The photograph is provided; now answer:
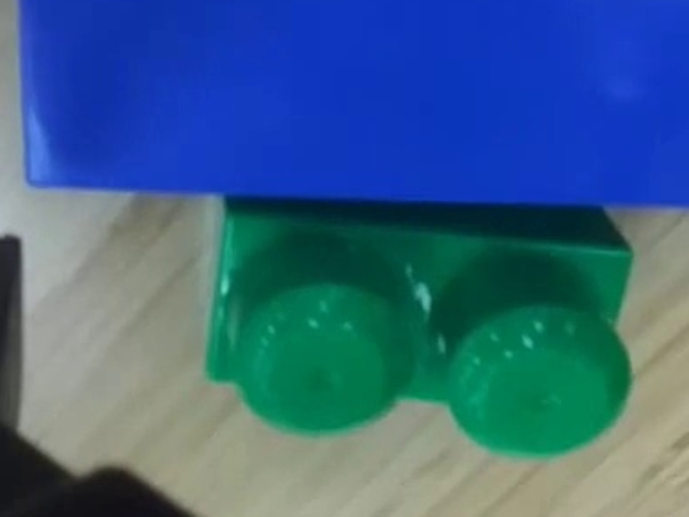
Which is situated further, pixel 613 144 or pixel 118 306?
pixel 118 306

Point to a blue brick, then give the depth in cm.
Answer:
[505, 68], 17.5 cm

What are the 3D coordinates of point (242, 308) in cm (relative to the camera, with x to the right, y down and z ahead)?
(-1.5, 0.7, 18.8)

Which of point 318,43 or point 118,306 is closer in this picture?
point 318,43

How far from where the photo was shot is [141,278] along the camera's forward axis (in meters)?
0.218

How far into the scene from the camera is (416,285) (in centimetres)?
20.2

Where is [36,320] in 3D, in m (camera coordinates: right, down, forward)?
(-0.053, 0.011, 0.219)

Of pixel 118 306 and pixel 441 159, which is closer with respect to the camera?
pixel 441 159

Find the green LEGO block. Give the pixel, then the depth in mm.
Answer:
(425, 326), 200 mm

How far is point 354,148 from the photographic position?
178mm

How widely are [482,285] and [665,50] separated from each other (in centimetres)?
4.3

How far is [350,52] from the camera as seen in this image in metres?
0.171

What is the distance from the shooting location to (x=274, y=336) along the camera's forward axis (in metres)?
0.183

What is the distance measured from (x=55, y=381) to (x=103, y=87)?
0.073m

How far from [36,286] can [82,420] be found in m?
0.028

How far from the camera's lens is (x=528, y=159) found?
0.596 ft

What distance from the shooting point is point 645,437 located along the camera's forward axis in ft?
0.802

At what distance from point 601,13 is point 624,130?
17 millimetres

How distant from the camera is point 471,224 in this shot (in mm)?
203
